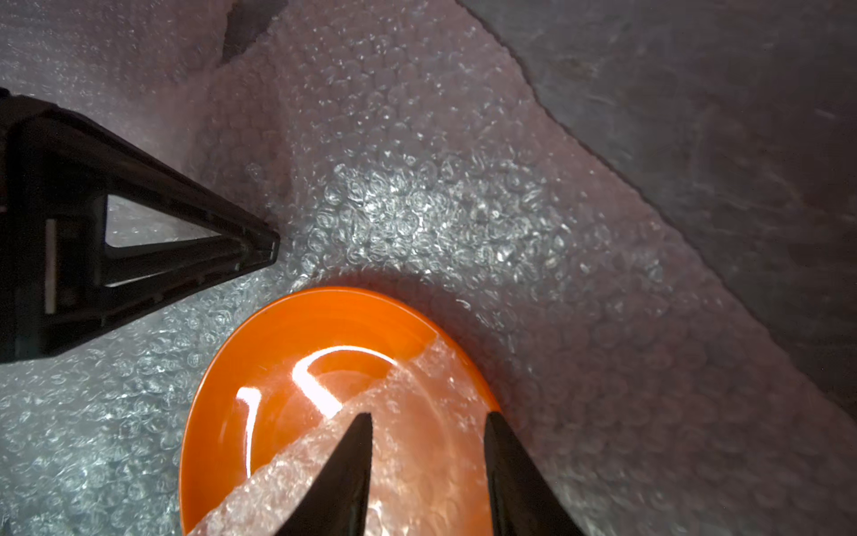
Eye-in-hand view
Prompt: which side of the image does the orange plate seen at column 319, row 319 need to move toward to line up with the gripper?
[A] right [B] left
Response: [A] right

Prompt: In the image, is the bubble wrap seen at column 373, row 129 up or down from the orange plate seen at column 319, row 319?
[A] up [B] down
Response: [A] up

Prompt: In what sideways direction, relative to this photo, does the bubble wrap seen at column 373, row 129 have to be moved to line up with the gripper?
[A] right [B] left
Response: [A] right

